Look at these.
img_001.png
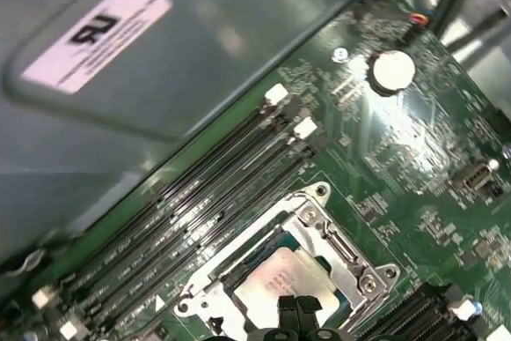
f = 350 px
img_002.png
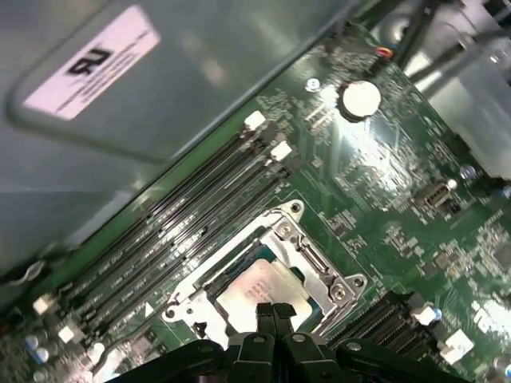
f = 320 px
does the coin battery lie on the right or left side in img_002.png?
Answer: Right
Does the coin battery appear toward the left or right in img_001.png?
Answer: Right
